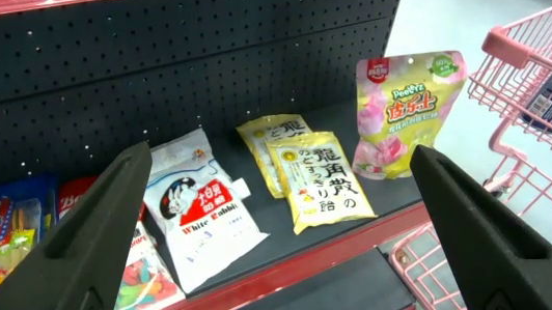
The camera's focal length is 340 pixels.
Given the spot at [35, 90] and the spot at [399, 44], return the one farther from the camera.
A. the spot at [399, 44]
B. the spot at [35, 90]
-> A
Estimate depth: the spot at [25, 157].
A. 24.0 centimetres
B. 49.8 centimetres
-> B
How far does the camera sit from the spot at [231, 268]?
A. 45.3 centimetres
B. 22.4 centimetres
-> A
